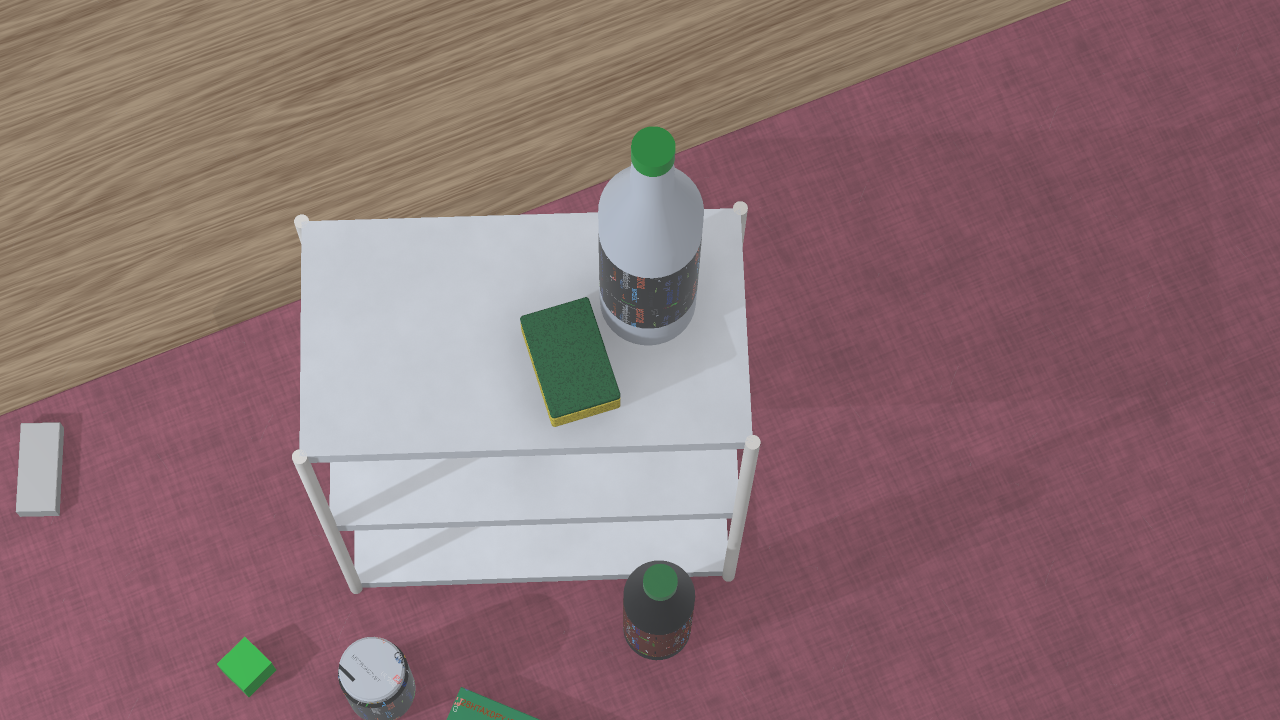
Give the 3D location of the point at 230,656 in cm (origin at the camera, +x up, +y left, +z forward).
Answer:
(-27.2, 37.5, 224.9)

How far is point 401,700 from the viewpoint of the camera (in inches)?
87.06

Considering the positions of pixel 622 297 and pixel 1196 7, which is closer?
pixel 622 297

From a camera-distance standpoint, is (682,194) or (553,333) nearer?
(682,194)

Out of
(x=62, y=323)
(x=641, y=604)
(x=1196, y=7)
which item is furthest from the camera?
(x=62, y=323)

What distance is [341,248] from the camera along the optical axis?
1.948m

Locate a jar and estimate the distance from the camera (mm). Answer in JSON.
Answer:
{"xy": [376, 679], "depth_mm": 2175}

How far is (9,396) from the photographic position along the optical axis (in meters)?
3.179

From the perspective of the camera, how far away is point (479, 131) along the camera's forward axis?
3.304m

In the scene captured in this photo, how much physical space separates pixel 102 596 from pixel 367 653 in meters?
0.290

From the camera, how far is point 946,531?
2.329m

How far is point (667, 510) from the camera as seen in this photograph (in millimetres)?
2098

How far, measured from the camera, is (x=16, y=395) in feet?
10.430

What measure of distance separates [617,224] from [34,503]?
2.723ft

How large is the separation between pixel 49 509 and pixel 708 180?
71.3cm

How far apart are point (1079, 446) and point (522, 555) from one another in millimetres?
545

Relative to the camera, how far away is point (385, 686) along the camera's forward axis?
217.3cm

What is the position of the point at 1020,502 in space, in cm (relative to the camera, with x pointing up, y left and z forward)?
(-13.6, -36.3, 233.9)
